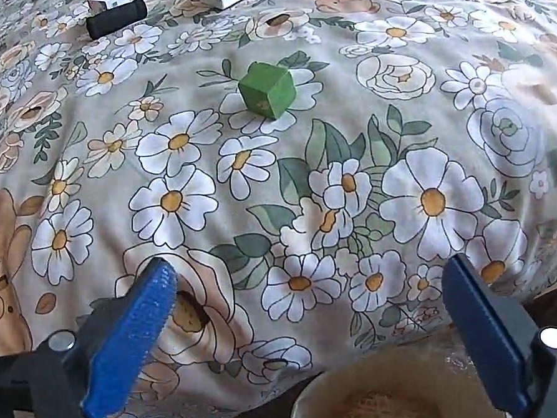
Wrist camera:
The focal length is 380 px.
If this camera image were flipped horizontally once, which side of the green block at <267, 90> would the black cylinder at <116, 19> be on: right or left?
Right

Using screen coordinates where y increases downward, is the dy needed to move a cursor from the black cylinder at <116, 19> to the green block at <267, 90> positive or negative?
Positive

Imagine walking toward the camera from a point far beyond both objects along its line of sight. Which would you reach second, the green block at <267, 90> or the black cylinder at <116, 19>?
The green block

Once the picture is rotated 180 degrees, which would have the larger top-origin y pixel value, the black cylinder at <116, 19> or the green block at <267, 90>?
The black cylinder

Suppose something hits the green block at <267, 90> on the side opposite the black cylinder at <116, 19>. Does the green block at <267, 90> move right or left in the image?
Left

